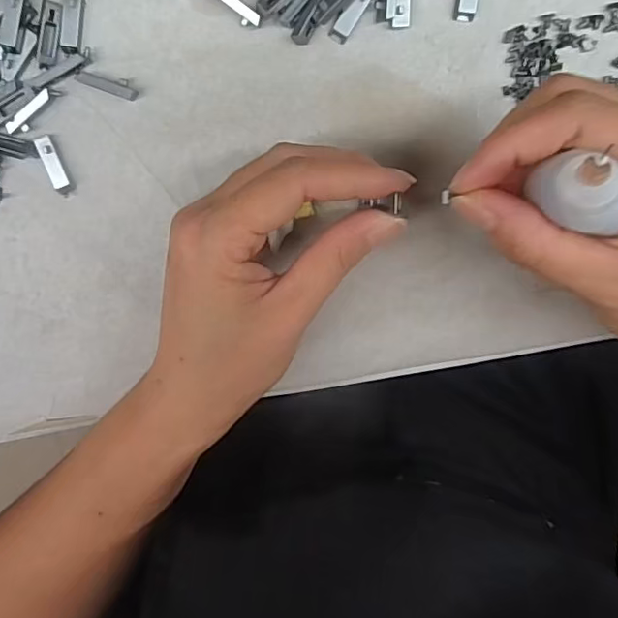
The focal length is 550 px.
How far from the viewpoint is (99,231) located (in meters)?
0.227

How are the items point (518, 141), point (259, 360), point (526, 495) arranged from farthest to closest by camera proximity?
1. point (526, 495)
2. point (259, 360)
3. point (518, 141)

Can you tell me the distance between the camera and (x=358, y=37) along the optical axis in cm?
21.2

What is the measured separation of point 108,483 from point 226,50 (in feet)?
0.585

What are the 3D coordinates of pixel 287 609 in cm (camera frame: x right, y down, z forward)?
(-0.9, 9.7, 19.9)

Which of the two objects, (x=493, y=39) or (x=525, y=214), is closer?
(x=525, y=214)

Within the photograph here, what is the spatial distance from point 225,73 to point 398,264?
0.109 m

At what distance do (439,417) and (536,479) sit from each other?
0.189 ft

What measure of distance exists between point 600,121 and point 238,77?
0.133 meters

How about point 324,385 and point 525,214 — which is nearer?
point 525,214

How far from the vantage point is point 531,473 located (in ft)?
1.081

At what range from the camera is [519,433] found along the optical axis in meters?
0.348

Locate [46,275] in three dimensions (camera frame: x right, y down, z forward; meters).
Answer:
(-0.115, -0.016, 0.231)

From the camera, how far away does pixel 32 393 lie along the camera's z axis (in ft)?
0.818

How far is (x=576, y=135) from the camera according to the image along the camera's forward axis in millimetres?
156

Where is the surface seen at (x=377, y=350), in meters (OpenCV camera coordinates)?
(0.029, 0.015, 0.253)

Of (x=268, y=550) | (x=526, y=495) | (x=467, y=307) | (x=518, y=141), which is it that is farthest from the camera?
(x=526, y=495)

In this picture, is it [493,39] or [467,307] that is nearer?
[493,39]

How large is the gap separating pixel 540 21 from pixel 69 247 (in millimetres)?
215

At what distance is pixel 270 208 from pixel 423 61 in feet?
0.338

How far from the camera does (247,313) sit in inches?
7.13

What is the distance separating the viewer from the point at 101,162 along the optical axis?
0.218 meters

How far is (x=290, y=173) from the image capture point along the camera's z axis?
0.169 m
